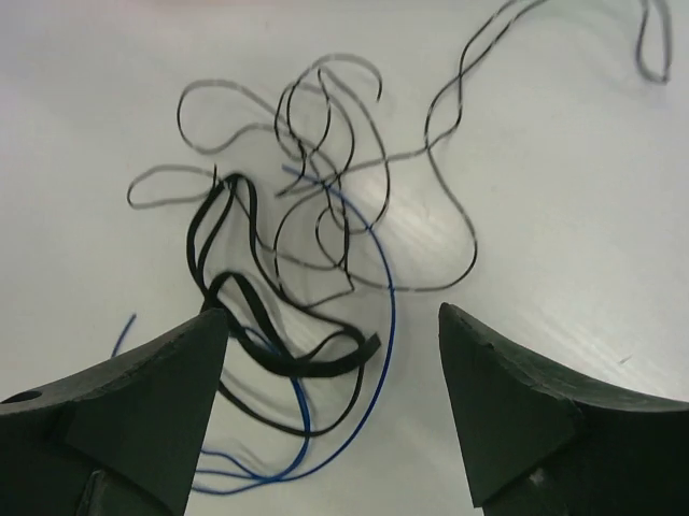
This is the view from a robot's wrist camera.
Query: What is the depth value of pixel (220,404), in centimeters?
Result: That's 23.6 centimeters.
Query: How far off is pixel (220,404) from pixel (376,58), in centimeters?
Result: Approximately 21.1 centimeters.
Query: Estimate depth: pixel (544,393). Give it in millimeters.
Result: The depth is 72 millimeters.
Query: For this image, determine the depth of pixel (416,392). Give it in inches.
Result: 8.3 inches or so.
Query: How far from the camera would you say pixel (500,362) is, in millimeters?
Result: Somewhere near 92 millimeters.
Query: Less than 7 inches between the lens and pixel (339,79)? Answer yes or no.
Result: no
